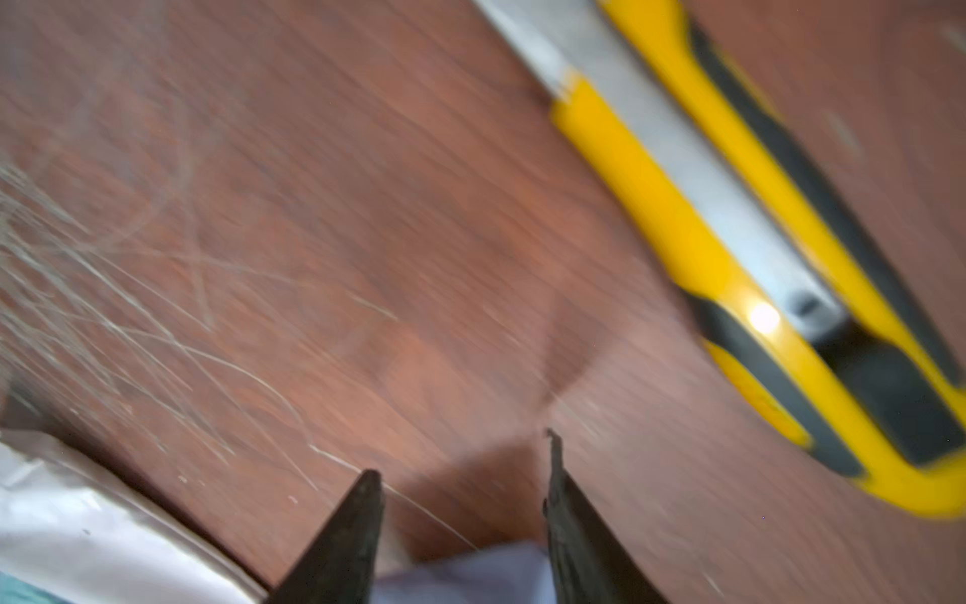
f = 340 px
If I wanted my jaws lined up with the yellow utility knife located at column 732, row 235, how far would I slide sideways?
right 5.6 cm

What's the forward offset of the yellow utility knife located at column 732, row 235 from the fingertips along the tool axis?
0.8 cm

Up or down in the image to point at the yellow utility knife located at column 732, row 235?
up

